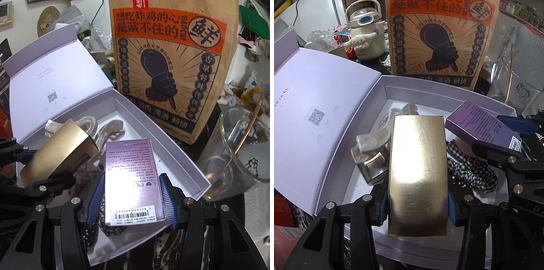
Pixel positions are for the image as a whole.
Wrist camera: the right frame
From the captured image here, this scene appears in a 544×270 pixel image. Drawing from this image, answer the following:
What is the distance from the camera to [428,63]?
17.2 cm

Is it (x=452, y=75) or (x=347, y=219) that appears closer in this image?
(x=347, y=219)

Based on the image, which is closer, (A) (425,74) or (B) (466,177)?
(B) (466,177)

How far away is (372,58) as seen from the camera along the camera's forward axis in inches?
12.36

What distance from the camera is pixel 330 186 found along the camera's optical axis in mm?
125

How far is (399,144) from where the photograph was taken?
0.103 meters

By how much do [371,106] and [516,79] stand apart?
0.214 m

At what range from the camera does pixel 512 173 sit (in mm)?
67

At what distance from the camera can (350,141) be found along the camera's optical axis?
15.4 cm

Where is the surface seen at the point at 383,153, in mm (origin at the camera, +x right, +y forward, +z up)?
(-27, 132, -19)

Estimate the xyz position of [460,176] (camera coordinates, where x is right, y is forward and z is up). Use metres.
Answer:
(0.063, 0.143, -0.051)

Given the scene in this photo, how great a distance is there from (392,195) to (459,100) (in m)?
0.164

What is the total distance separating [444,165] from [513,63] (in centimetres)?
22.0

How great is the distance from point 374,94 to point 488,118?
0.529 ft

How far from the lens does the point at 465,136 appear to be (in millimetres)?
125

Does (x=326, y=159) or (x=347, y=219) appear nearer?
(x=347, y=219)

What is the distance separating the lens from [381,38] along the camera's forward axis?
267 millimetres
